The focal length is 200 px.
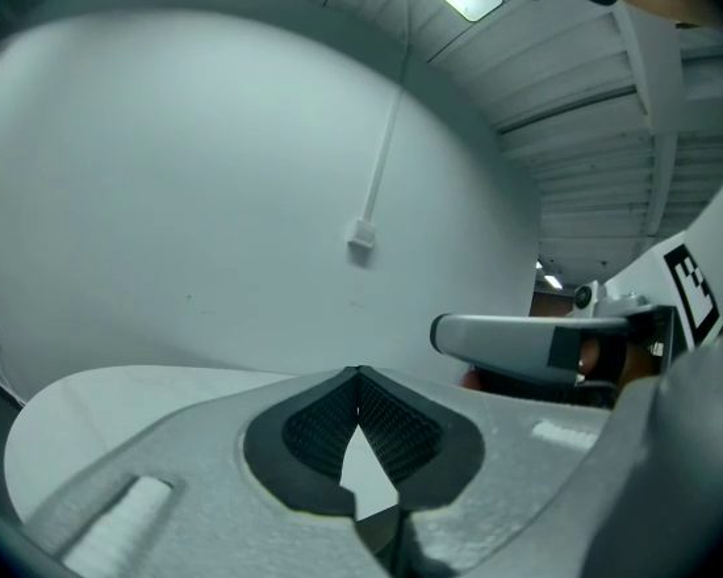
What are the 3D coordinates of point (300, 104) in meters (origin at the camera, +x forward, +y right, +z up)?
(0.556, -0.237, 0.701)

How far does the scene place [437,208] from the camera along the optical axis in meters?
0.91

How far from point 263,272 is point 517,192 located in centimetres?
196.7

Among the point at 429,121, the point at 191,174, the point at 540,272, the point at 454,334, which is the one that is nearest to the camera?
the point at 454,334

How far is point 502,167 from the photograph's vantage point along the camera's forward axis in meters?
1.19

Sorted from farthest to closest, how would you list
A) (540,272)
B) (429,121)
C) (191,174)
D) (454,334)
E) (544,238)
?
(540,272), (544,238), (429,121), (191,174), (454,334)

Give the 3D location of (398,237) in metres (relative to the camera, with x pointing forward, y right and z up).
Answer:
(0.832, 0.163, 0.225)

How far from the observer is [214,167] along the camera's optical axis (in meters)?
0.49

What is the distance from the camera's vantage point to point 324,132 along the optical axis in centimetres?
61.9

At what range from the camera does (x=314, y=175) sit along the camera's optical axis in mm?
638

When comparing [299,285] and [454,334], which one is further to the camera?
[299,285]

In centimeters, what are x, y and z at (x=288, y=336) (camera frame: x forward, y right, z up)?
(69.0, -26.2, -17.6)

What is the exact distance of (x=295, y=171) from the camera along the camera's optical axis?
1.986 ft

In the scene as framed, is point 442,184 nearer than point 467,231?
Yes

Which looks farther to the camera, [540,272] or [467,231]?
[540,272]

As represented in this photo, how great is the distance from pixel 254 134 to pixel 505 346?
0.83m

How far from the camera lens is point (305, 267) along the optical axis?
2.231ft

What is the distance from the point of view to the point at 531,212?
4.934 feet

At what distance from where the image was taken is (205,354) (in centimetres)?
56.7

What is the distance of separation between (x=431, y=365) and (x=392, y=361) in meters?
0.30

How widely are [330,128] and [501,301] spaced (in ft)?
5.17

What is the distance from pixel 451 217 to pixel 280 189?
2.785 feet

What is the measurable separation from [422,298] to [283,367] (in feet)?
2.24
